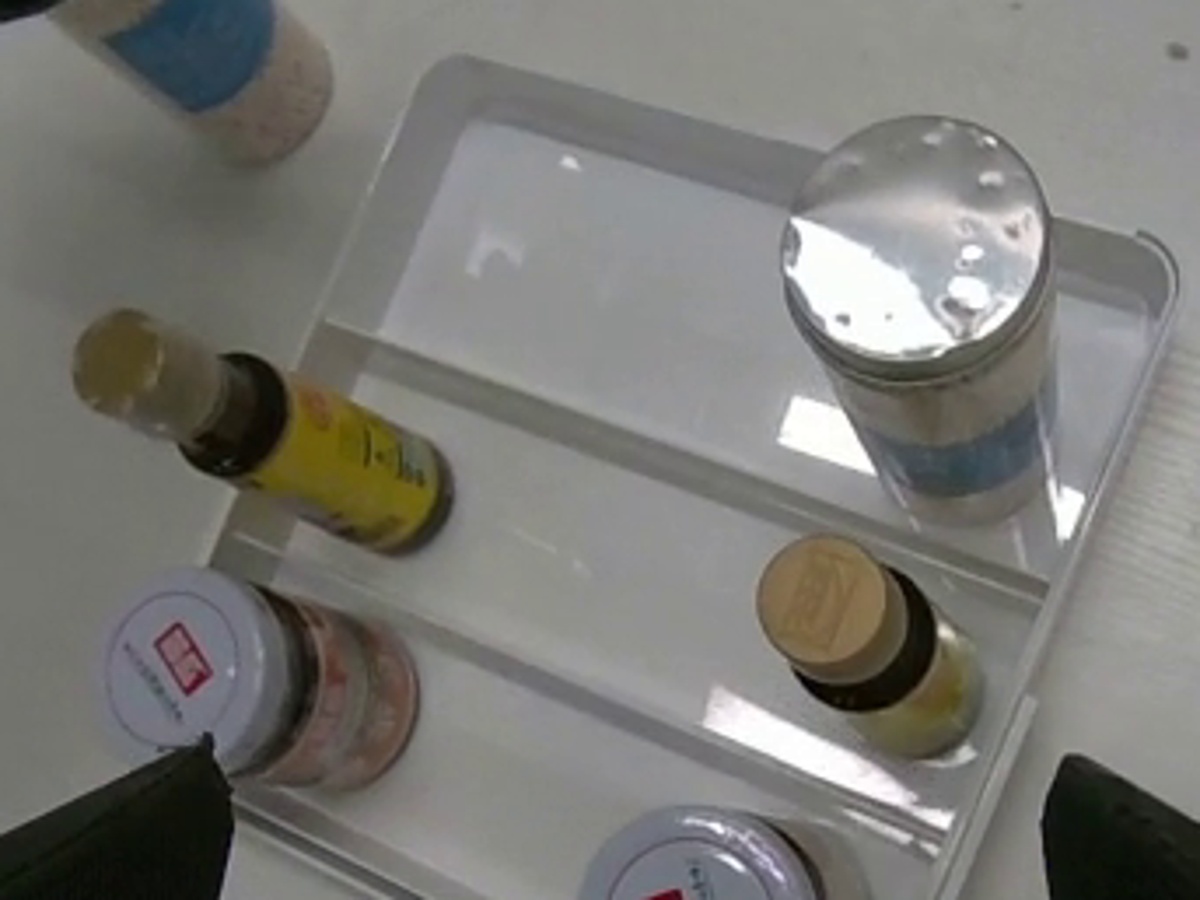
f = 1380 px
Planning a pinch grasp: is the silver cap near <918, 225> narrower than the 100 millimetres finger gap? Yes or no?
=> yes
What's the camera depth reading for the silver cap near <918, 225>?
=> 292 millimetres
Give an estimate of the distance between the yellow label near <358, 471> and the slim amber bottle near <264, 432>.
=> 46 millimetres
